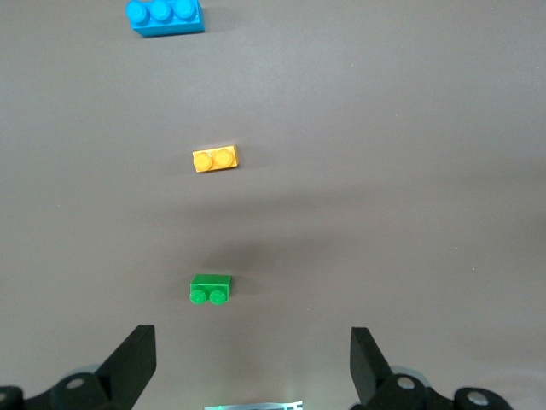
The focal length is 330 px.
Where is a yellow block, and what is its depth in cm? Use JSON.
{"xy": [217, 158], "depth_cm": 48.7}
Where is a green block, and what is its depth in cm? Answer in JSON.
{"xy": [213, 288], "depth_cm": 53.7}
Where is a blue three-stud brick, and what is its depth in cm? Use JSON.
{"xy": [158, 17], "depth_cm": 43.3}
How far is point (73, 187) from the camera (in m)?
0.530
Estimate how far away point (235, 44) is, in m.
0.488
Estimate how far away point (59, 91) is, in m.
0.495
